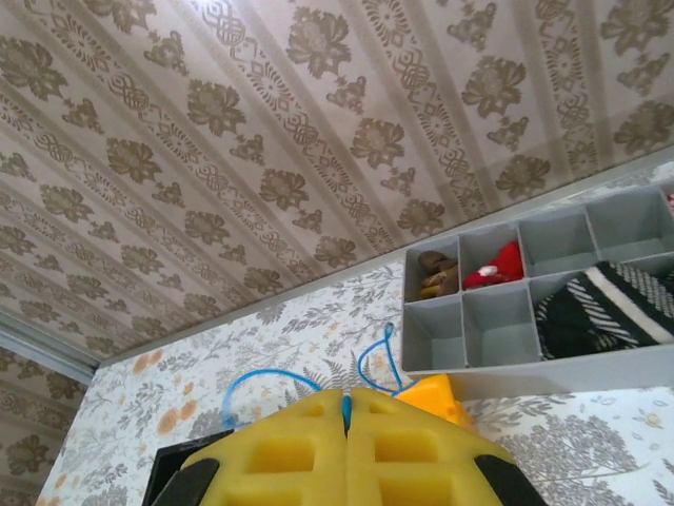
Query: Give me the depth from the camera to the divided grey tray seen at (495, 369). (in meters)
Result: About 0.339 m from the camera.
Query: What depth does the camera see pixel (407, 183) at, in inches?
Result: Depth: 21.3 in.
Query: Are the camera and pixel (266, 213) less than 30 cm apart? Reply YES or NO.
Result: NO
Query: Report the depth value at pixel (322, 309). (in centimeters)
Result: Its depth is about 60.5 cm.
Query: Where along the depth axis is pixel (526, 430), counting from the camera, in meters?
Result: Looks like 0.371 m.
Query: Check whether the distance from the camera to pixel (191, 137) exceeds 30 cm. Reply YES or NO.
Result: YES
